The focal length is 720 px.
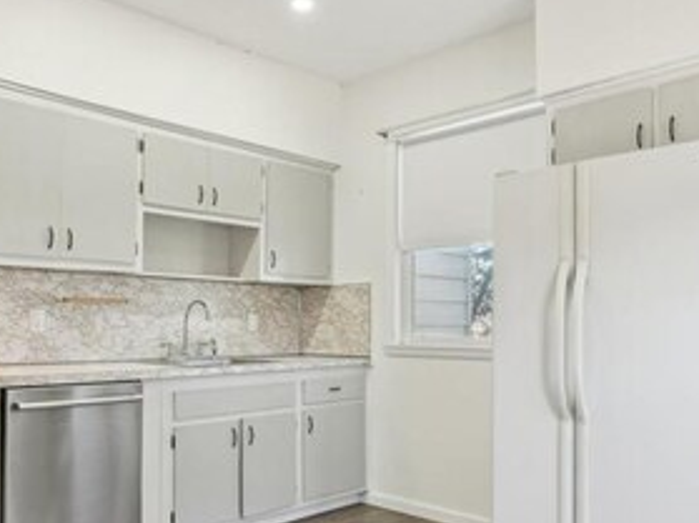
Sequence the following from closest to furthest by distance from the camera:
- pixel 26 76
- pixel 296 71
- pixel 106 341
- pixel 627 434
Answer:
1. pixel 627 434
2. pixel 26 76
3. pixel 106 341
4. pixel 296 71

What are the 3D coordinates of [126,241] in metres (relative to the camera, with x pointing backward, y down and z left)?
(-3.75, -0.10, 1.20)

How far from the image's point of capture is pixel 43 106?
3439mm

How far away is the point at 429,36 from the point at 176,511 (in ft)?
9.86

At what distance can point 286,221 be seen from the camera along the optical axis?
15.4ft

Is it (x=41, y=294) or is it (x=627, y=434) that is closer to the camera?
(x=627, y=434)

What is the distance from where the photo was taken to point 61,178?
11.4 ft

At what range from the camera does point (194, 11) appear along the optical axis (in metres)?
3.89

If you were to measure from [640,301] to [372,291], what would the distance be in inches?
88.0

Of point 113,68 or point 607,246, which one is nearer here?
point 607,246

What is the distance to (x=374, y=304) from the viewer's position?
475 centimetres

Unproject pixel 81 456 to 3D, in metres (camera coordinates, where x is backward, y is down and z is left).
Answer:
(-3.13, 0.89, 1.23)

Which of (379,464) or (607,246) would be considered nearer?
(607,246)

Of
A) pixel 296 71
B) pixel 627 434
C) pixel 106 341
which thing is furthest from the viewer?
pixel 296 71

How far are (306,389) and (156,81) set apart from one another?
1969 mm

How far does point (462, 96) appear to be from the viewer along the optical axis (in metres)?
4.40

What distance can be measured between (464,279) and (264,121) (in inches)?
62.9

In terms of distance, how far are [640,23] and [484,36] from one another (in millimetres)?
1114

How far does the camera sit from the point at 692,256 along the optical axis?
2634mm

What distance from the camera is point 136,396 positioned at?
3.36 meters

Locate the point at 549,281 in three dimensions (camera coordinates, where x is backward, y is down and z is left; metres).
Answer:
(-2.94, 0.09, -0.78)

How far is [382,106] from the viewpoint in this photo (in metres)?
4.83

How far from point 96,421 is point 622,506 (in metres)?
2.23
